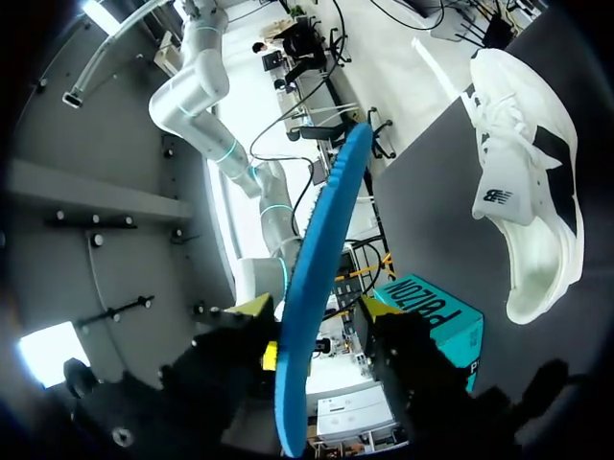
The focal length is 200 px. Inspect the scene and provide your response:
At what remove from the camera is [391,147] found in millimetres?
2068

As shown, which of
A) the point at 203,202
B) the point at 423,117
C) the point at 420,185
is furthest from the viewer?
the point at 203,202

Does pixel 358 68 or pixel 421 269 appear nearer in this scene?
pixel 421 269

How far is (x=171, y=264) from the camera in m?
2.522

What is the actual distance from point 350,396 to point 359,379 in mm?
413

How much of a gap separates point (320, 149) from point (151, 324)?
3.241 meters

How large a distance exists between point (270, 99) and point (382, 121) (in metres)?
2.300

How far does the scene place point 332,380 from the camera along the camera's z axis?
9.485 ft

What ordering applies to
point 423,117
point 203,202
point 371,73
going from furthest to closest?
point 203,202 → point 371,73 → point 423,117

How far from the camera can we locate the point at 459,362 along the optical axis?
0.265 meters

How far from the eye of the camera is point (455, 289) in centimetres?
38.5

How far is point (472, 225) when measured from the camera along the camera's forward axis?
0.290m

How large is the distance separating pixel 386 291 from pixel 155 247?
3.028 m

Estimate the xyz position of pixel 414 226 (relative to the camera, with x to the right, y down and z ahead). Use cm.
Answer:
(31.5, 0.3, 56.0)

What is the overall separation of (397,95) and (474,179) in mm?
1759

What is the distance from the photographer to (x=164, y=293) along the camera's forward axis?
217.3cm

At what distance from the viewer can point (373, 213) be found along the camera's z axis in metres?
3.264

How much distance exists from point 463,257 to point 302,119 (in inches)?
120.96

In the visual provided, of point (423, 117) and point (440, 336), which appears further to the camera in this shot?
point (423, 117)

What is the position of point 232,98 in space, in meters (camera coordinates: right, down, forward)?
(-1.580, -2.558, 3.254)

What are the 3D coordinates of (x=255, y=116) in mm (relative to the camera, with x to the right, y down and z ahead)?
(-1024, -2008, 3238)

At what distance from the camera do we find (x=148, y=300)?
172.5cm

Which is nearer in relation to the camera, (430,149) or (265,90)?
(430,149)
